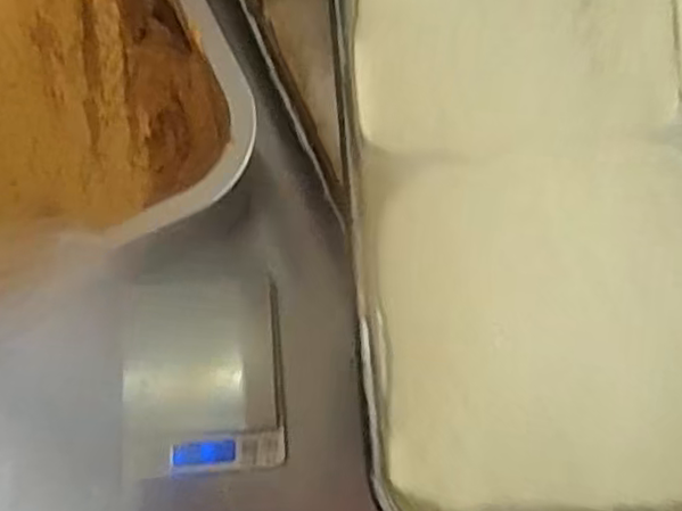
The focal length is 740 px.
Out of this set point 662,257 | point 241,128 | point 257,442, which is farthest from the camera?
point 257,442

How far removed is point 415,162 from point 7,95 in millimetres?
252

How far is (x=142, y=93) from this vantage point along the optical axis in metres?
0.452

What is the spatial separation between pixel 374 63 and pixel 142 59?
140mm

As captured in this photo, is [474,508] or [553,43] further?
[553,43]

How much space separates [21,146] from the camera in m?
0.458

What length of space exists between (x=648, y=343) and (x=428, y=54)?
0.678ft

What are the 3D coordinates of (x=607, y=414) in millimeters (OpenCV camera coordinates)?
(144, 86, 405)

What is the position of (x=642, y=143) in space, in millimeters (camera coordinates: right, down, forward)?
(174, -65, 431)

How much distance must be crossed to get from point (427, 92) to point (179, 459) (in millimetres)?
279

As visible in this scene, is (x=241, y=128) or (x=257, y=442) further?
(x=257, y=442)

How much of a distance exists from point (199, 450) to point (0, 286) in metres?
0.176

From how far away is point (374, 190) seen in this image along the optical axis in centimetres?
42.4

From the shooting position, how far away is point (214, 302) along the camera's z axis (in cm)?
49.0

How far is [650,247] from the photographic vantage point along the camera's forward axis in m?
0.422

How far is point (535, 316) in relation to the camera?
0.415 m

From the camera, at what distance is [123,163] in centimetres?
45.8

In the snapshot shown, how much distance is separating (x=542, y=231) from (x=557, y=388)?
0.087 metres

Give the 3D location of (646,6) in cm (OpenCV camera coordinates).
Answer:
(18.3, -15.0, 44.6)

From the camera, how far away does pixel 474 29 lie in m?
0.443

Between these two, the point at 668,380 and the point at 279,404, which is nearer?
the point at 668,380

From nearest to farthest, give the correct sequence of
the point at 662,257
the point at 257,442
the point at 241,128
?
the point at 241,128 → the point at 662,257 → the point at 257,442

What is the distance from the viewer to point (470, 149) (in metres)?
0.423
